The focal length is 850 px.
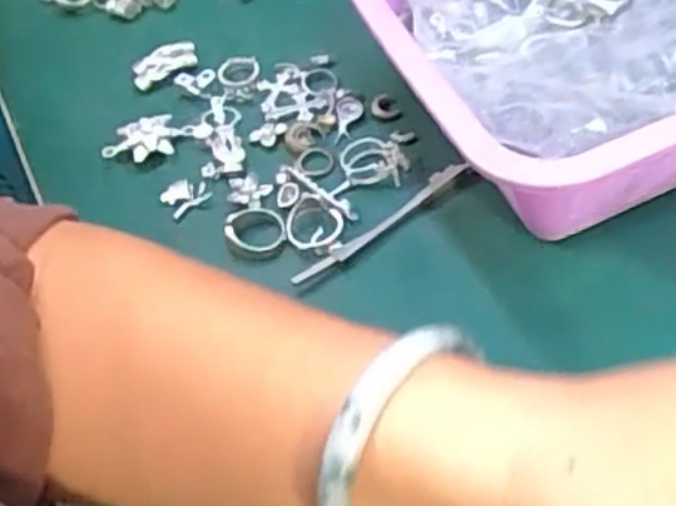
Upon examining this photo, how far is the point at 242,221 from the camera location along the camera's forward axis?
0.407 metres

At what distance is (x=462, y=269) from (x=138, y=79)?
0.223 metres

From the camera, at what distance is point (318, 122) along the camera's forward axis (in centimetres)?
44.5

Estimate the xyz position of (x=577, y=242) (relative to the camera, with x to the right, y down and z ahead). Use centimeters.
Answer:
(10.9, -0.5, 37.5)

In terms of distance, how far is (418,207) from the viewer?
1.313 feet

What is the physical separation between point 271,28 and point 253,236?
0.163 meters

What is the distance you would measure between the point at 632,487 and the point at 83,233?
203 mm

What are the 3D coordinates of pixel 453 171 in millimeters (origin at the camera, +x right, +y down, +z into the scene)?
(56, -40, 405)

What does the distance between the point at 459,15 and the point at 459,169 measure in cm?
9.4

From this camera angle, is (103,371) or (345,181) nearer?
(103,371)

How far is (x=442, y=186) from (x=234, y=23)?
0.193 metres

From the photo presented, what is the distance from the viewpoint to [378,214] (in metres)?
0.401

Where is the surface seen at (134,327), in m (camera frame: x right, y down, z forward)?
(-0.061, 0.022, 0.277)

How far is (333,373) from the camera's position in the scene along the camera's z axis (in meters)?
0.254

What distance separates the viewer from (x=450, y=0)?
1.449 ft

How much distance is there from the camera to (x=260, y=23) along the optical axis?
20.22 inches

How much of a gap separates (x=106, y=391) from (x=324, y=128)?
0.210 m

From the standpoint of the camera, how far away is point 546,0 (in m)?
0.429

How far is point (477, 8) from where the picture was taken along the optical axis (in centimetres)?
44.0
